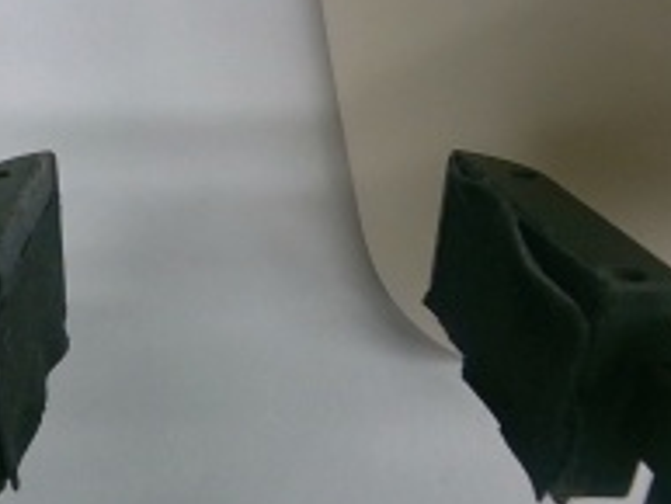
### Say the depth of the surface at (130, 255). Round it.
0.16 meters

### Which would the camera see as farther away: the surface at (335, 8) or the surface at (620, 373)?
the surface at (335, 8)

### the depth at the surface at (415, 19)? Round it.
0.19 meters

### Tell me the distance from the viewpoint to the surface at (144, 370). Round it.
0.15 meters

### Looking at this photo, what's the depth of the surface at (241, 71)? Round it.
0.18 meters

